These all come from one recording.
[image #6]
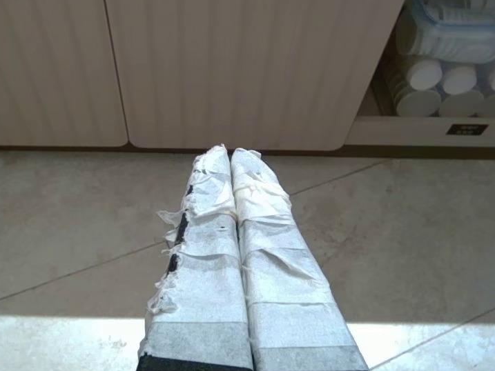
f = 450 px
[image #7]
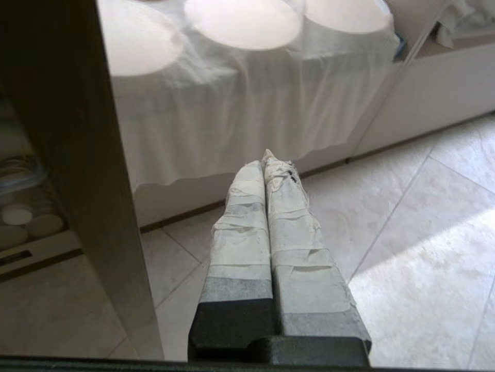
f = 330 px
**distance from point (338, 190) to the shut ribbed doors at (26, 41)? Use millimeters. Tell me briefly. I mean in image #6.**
Around 646 mm.

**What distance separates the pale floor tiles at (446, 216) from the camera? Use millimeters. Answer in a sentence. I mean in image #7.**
I'd say 1138 mm.

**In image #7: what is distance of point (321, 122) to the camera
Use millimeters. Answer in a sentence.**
Point (321, 122) sits about 891 mm away.

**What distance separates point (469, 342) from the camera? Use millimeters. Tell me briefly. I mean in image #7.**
870 mm.

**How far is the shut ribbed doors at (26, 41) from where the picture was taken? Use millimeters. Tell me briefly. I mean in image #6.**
Roughly 669 mm from the viewpoint.

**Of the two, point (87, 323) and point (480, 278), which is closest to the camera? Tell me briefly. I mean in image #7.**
Point (87, 323), by the look of it.

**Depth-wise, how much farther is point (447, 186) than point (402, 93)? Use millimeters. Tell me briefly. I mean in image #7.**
Around 236 mm, I think.

